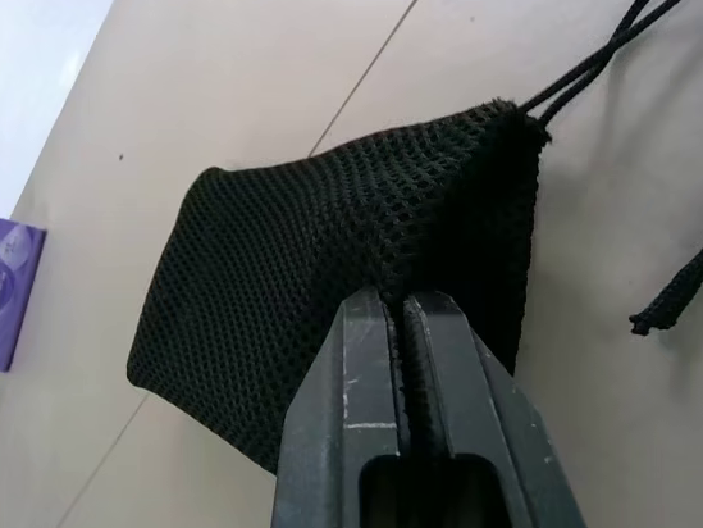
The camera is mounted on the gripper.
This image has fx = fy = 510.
Tell me how far it is between the spot at pixel <292, 265> and the spot at pixel <193, 315>. I need it in cm. Return JSON.
=> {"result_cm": 5.3}
The spot at pixel <292, 265> and the spot at pixel <360, 53>: how much farther off is the second one, in cm? Return JSON.
=> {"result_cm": 6.0}
What's the additional depth of the spot at pixel <324, 118> compared with the spot at pixel <193, 315>, in cm? Return JSON.
=> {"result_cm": 3.3}
What's the distance to the spot at pixel <594, 190> from the camera position, in cm? Return JSON.
=> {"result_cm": 11.6}
